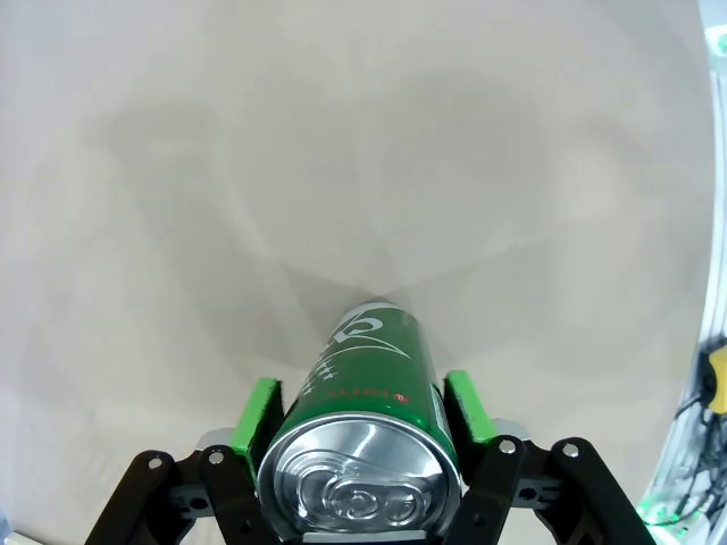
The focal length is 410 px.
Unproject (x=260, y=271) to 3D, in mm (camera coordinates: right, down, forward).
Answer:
(-53, -4, 212)

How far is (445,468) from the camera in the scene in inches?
3.74

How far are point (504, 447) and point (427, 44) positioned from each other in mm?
197

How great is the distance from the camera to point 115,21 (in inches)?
6.98

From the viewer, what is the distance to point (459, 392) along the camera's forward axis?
0.422ft

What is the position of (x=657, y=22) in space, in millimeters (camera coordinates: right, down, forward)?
(214, -187, 199)

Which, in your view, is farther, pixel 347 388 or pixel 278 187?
pixel 278 187

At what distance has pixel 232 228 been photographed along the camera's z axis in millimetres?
207

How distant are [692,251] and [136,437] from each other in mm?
405

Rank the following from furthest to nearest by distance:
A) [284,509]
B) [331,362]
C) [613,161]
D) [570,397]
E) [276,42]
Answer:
[570,397]
[613,161]
[276,42]
[331,362]
[284,509]

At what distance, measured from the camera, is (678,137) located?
216mm

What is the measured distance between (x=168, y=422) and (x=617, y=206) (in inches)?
12.17

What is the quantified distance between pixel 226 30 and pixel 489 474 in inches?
9.09

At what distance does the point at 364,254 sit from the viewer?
8.45 inches

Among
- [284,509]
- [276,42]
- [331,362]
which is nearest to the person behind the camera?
[284,509]

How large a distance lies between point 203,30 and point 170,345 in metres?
0.178

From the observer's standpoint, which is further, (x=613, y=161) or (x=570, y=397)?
(x=570, y=397)

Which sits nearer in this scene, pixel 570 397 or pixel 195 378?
pixel 195 378

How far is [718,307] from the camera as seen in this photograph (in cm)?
40.6

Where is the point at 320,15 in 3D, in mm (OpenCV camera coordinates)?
(-22, -142, 189)

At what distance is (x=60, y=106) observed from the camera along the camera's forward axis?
0.184m

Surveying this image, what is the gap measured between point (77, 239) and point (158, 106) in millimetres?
90

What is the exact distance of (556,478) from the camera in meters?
0.089
